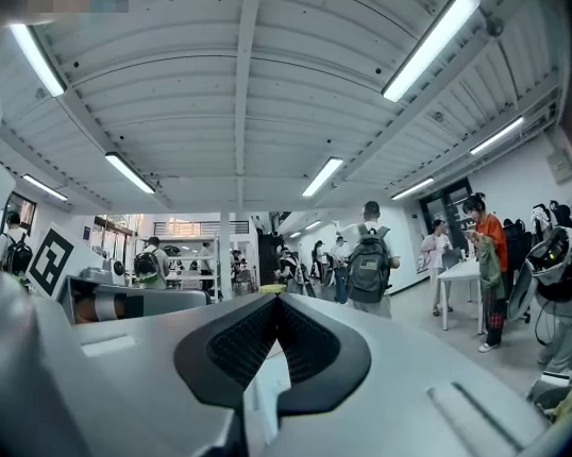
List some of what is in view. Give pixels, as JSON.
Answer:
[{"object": "white table", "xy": [467, 274]}]

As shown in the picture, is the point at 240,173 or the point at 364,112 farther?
the point at 240,173

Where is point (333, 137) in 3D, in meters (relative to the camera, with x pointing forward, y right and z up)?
(2.113, 0.714, 1.339)

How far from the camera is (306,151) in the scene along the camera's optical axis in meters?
2.402

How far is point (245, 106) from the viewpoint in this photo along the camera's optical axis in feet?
4.255

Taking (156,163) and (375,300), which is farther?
(156,163)

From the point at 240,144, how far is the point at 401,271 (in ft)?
15.454

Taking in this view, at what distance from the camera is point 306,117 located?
171.9 cm

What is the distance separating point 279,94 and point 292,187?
242.8 centimetres

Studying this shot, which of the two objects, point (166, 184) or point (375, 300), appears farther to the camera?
point (166, 184)

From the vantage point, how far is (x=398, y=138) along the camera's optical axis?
6.948 ft

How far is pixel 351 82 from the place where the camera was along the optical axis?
1.233 m

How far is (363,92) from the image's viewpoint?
1.355 metres

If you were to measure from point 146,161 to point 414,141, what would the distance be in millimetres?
4638

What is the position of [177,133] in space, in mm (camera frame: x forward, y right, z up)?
(1631, -1433, 1235)

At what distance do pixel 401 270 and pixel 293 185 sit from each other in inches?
142.42

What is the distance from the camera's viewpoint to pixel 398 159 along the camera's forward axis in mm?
2738

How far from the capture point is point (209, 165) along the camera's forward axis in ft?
8.077
